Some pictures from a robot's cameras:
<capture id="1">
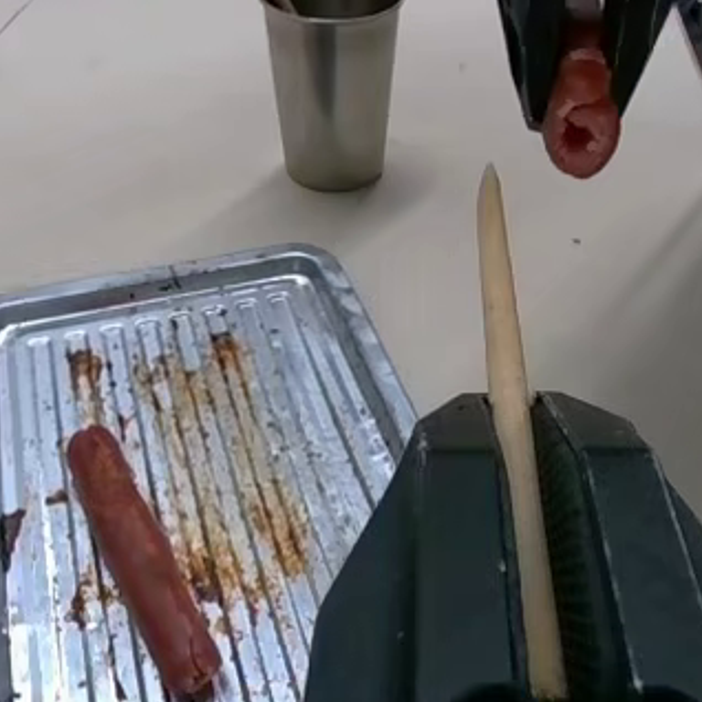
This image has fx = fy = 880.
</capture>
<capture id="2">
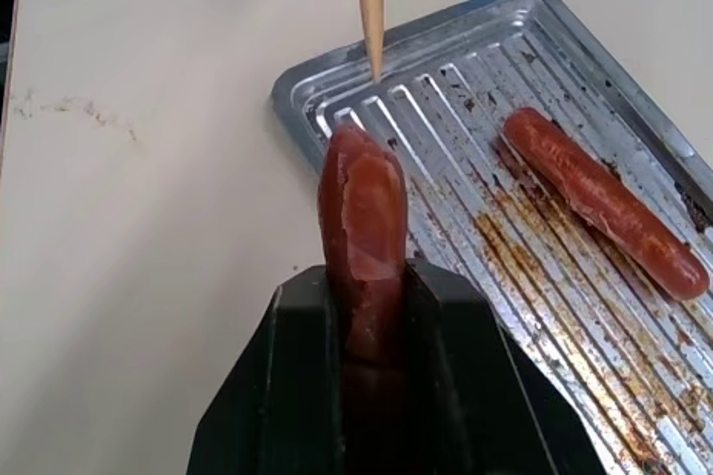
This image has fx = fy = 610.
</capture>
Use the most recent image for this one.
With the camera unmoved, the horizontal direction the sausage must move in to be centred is left.
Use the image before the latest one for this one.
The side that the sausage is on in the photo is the left.
